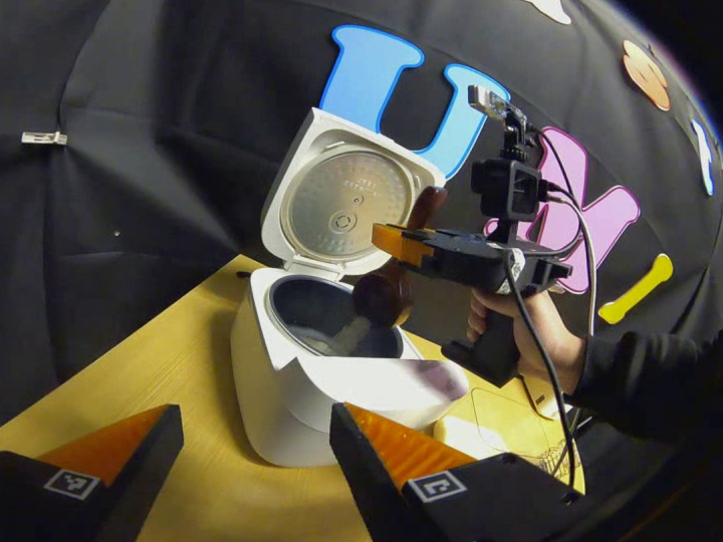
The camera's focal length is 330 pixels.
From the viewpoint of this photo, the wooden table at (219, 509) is 21 cm away.
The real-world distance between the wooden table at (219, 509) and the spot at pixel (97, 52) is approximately 82 cm.
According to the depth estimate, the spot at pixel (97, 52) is 31 cm from the camera.
